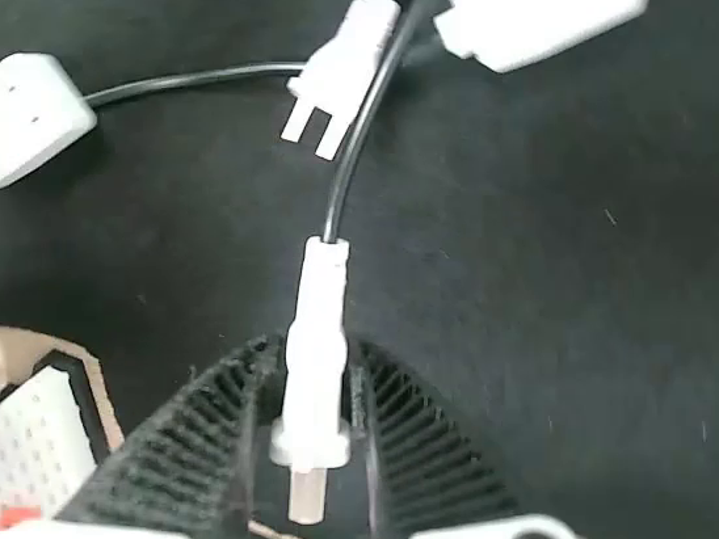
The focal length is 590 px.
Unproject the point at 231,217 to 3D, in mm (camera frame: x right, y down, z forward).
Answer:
(-49, -20, 226)

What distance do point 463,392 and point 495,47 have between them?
0.424 feet

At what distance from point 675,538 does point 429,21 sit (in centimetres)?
22.6

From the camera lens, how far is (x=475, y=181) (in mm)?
212

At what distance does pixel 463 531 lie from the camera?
3.11 inches

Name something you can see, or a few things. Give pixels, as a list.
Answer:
- plug (316, 293)

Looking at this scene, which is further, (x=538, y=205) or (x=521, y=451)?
(x=521, y=451)

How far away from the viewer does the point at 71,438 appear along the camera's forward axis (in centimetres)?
23.7

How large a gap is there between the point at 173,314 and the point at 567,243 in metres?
0.15

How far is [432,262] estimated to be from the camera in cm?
22.3

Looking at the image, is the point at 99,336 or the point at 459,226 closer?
the point at 459,226

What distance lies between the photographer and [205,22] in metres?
0.20

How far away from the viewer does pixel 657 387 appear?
22.9cm

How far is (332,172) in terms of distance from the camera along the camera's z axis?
216 mm

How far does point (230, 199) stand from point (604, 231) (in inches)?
5.36

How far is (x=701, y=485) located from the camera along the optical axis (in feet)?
0.79

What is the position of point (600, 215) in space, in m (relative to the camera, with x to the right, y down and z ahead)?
(0.084, -0.019, 0.212)
